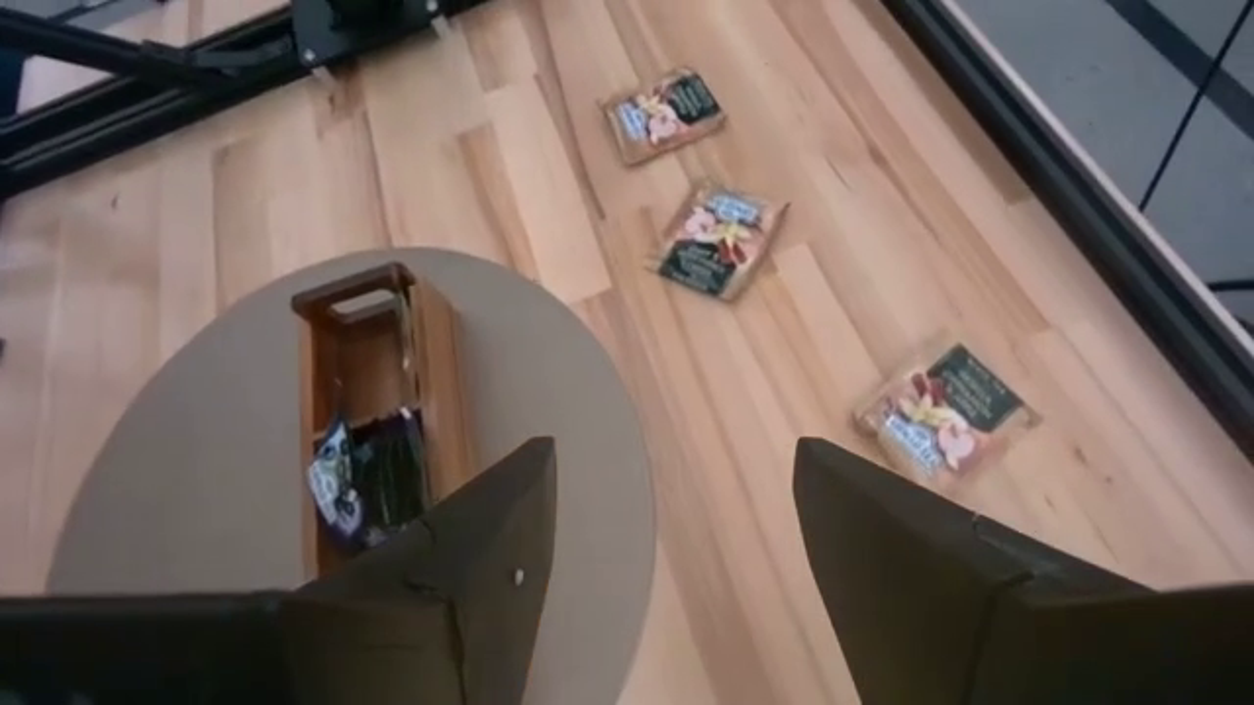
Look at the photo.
[request] Planning a pinch grasp on the tea packet at x=663, y=114: how wide is it (inches)?
[reply] 2.9 inches
[request] Depth check: which is nearer the camera, the tea packet at x=663, y=114 or the black frame rail at x=1196, y=339?
[reply] the black frame rail
